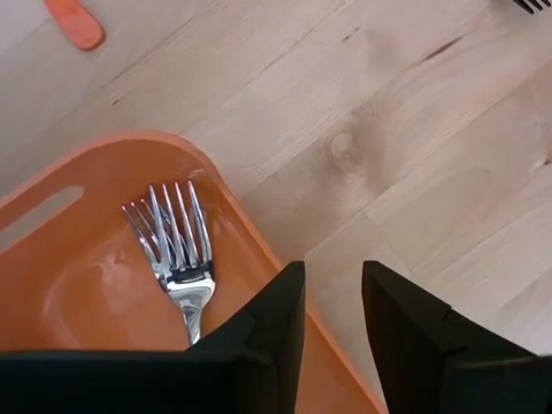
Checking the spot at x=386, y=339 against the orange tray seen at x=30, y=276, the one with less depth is the spot at x=386, y=339.
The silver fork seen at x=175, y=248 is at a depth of 20.0 cm.
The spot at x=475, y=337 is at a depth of 6.0 cm.
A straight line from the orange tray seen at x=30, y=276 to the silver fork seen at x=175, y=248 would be 7.0 cm long.
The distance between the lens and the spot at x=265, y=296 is 7.9 cm.
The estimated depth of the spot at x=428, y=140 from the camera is 20.7 cm.
